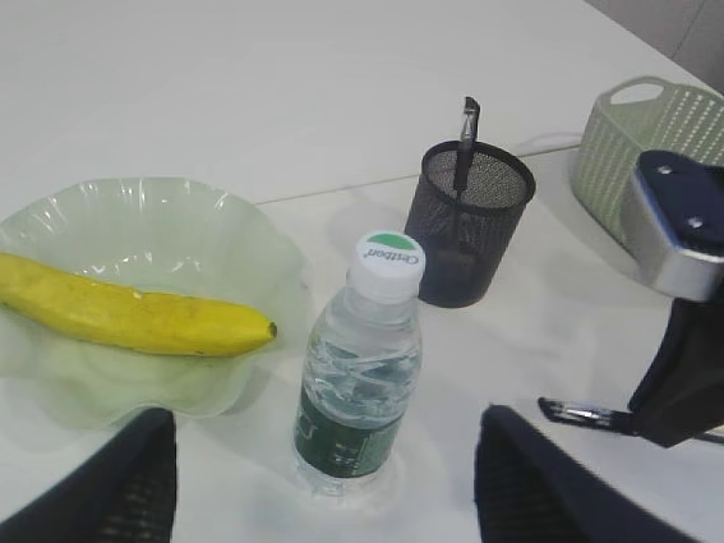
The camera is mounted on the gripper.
<question>Estimate how far from the lens the pen holder at (476, 222) is.
Options: 17 inches | 9 inches</question>
<answer>17 inches</answer>
<question>Looking at the gripper, is the pen holder at (476, 222) off to its left or its right?
Options: left | right</question>
<answer>right</answer>
